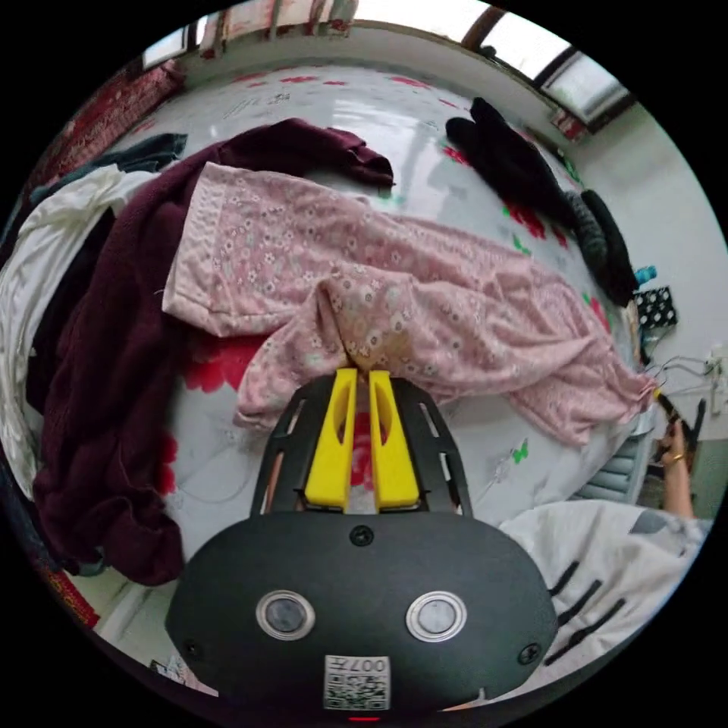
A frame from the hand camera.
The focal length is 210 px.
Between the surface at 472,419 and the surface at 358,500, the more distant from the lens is the surface at 472,419.
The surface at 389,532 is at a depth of 46 mm.
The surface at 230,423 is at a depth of 172 mm.
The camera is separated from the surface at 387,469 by 70 mm.
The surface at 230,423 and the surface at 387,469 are 170 mm apart.
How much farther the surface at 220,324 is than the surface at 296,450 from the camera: 90 mm.
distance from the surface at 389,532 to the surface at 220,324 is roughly 200 mm
